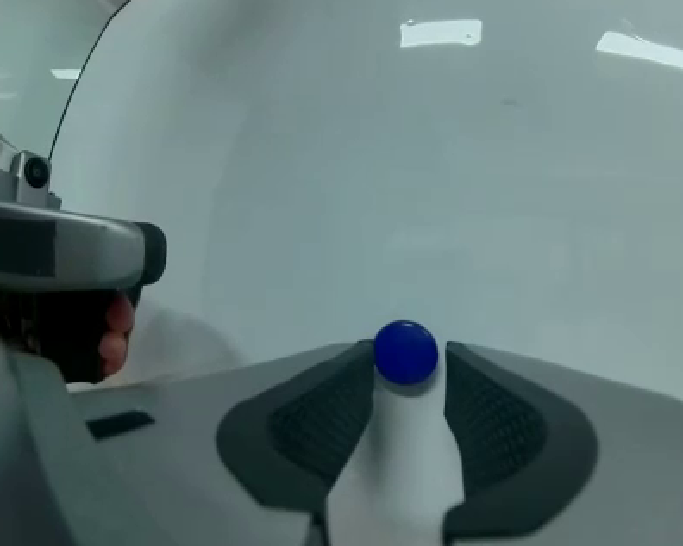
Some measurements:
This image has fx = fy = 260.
Q: In this image, is the spot at pixel <230, 145> over 10 cm away from the camera?
A: Yes.
Q: Of the spot at pixel <280, 78> and the spot at pixel <213, 24>, is the latter farther from the camera?
A: Yes.
Q: Work out whether the spot at pixel <302, 19> or the spot at pixel <185, 107> is the more distant one.
A: The spot at pixel <185, 107>.
Q: What's the depth of the spot at pixel <276, 69> in this frame? Measure in centimetres.
A: 16.7 cm.
